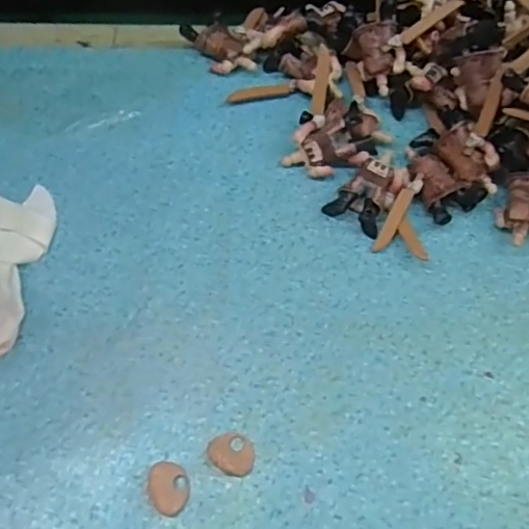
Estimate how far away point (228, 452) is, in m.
0.303
